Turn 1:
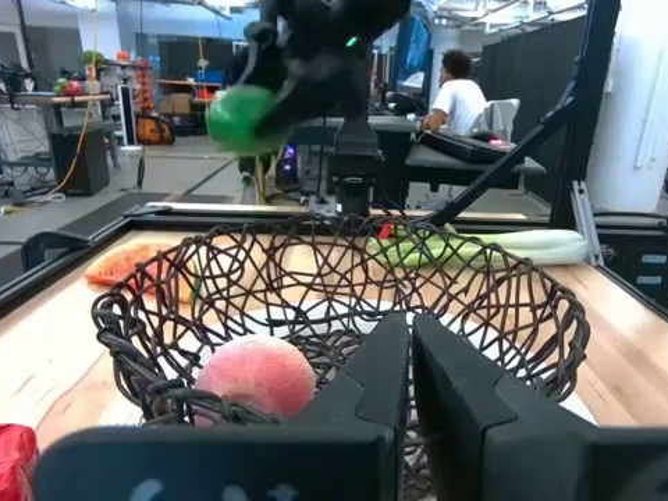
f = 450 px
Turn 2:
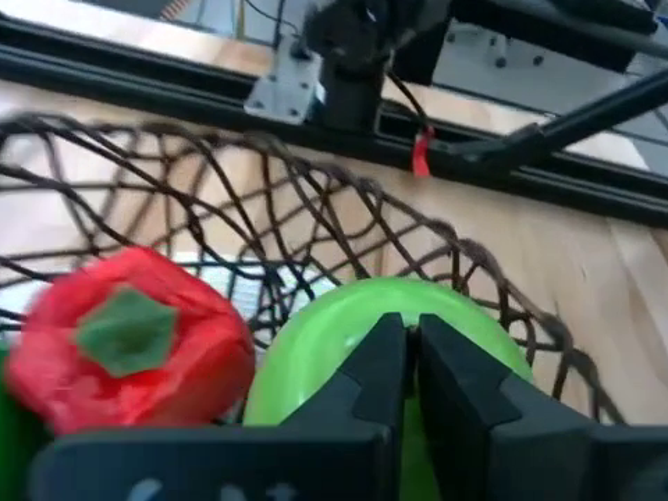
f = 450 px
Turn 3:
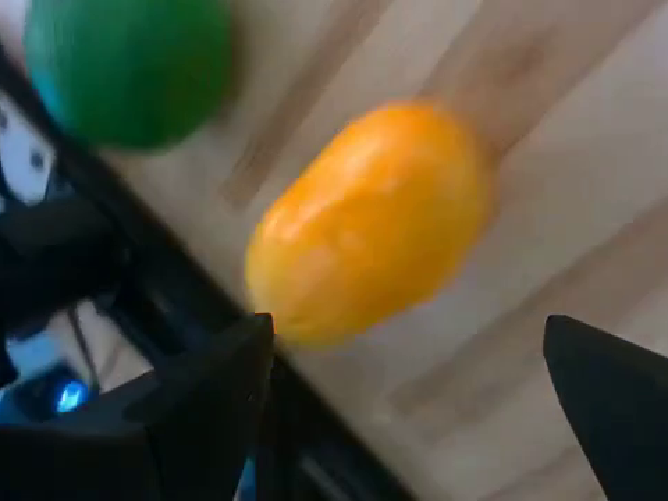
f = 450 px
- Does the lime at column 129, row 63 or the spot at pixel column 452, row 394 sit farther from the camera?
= spot at pixel column 452, row 394
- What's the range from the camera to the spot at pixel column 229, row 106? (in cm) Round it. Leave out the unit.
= 26
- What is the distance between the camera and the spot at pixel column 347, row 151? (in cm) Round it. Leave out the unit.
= 19
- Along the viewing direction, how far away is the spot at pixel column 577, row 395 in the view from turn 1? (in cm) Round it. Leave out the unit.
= 39
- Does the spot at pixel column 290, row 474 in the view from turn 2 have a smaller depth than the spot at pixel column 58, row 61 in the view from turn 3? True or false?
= true
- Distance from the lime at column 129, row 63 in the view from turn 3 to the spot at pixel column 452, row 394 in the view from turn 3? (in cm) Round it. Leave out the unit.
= 24
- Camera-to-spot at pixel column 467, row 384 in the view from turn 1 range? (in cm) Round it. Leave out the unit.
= 7
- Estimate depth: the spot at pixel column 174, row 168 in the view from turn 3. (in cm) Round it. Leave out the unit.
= 29
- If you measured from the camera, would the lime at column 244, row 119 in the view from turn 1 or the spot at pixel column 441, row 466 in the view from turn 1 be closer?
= spot at pixel column 441, row 466 in the view from turn 1
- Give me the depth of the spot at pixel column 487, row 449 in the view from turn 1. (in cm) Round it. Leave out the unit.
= 6
